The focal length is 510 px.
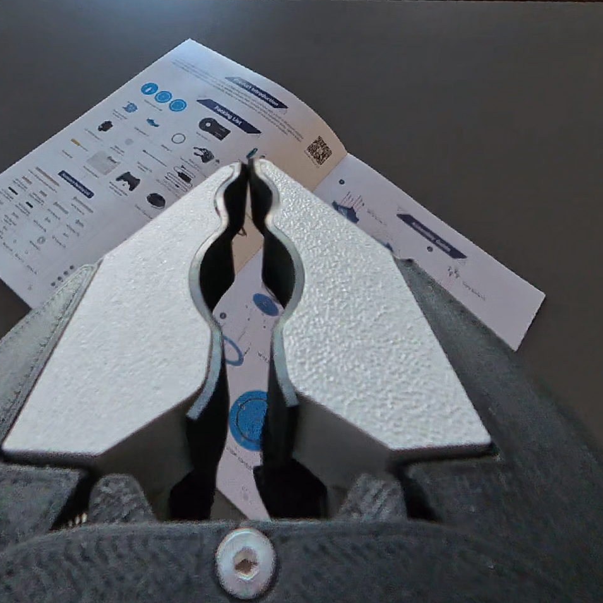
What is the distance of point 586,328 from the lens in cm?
46.2

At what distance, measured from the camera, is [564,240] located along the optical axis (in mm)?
486

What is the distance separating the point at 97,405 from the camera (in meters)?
0.071

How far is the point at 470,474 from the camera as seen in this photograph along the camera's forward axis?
0.226 feet

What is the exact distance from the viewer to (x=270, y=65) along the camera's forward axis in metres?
0.480

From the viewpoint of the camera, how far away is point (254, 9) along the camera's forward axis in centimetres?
49.9

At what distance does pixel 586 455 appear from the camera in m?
0.072

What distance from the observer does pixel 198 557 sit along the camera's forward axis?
0.056 metres

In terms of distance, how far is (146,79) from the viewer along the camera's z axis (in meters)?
0.441
